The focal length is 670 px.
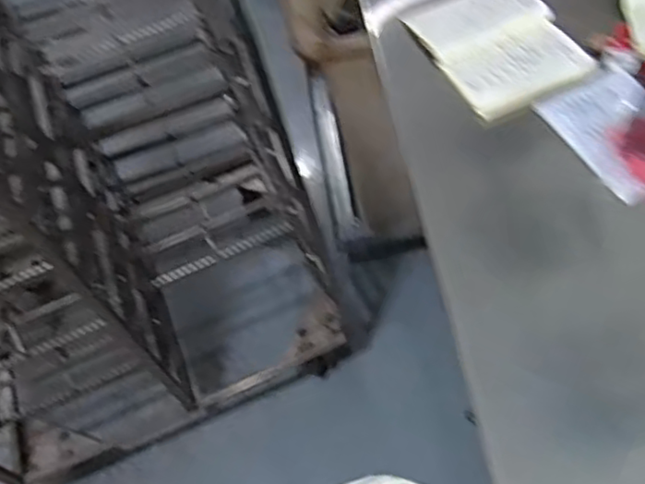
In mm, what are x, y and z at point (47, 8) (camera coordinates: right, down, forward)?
(-483, -414, 1305)

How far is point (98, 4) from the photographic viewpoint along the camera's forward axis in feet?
4.36

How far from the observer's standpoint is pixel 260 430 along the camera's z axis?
5.069ft

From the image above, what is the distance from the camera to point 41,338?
53.95 inches

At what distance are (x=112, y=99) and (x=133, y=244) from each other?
29.3 cm

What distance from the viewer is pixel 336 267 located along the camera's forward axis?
1683mm

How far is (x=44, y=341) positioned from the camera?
4.512 feet

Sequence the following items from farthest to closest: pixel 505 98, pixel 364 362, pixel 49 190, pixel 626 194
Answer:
pixel 364 362, pixel 49 190, pixel 505 98, pixel 626 194

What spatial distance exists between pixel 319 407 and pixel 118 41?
0.87m

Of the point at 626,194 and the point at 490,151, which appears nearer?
the point at 626,194

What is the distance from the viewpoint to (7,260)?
142.1cm

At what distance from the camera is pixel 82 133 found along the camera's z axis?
1.46 m

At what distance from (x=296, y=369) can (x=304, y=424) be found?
12.7 cm

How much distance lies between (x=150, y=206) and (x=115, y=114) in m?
0.26

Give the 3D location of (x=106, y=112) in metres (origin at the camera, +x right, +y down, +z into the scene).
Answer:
(-0.429, -0.259, 1.450)

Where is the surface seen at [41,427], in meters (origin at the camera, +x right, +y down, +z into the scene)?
(-0.580, 0.389, 1.482)

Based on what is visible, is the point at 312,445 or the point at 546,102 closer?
the point at 546,102

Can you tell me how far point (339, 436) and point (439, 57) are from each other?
93.8 centimetres

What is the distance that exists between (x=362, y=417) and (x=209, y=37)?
87.0 centimetres

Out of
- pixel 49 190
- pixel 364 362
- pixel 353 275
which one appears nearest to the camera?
pixel 49 190

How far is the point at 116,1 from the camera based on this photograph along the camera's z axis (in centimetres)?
133.8

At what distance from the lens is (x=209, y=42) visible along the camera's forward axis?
4.703ft
